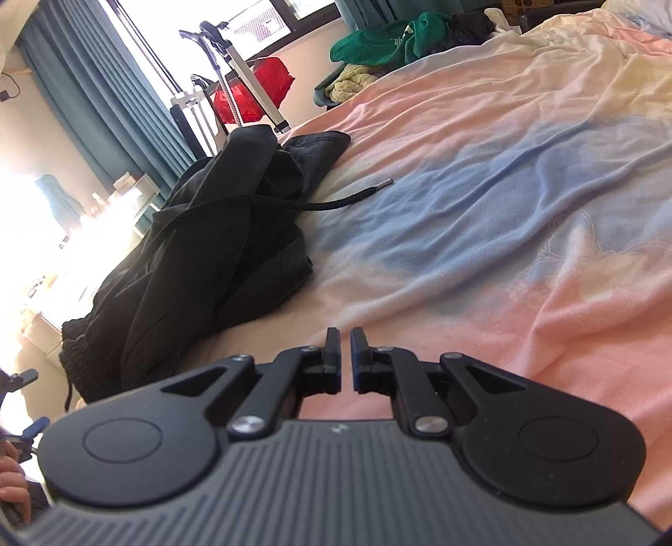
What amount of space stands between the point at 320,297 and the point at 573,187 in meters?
0.240

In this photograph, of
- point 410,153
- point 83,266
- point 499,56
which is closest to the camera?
point 410,153

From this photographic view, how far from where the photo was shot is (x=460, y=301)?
198mm

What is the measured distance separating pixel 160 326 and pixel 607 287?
0.371 metres

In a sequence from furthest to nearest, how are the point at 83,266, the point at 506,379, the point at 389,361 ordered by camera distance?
the point at 83,266
the point at 389,361
the point at 506,379

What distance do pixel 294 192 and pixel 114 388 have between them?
1.117ft

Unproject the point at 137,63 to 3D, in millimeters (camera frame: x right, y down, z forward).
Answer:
(-1186, -1146, 1246)

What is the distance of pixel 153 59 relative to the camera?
4.582ft

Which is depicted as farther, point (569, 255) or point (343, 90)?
point (343, 90)

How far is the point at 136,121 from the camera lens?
147.8 cm

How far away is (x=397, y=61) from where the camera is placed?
118.1cm

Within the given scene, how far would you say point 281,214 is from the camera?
37.3cm

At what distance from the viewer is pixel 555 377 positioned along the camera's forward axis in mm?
131

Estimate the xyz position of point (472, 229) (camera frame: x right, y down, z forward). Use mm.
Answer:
(105, -25, 237)

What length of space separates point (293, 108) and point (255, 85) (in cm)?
60.3

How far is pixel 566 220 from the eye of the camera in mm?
188

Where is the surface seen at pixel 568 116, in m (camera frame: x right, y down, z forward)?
(0.271, -0.173, 0.272)

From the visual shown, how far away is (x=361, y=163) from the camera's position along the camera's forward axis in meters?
0.407

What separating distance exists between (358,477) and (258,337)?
0.241m

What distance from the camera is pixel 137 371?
0.271 m

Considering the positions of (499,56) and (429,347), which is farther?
(499,56)

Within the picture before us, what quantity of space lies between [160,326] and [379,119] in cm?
44.0

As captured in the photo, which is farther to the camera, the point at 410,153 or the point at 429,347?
the point at 410,153
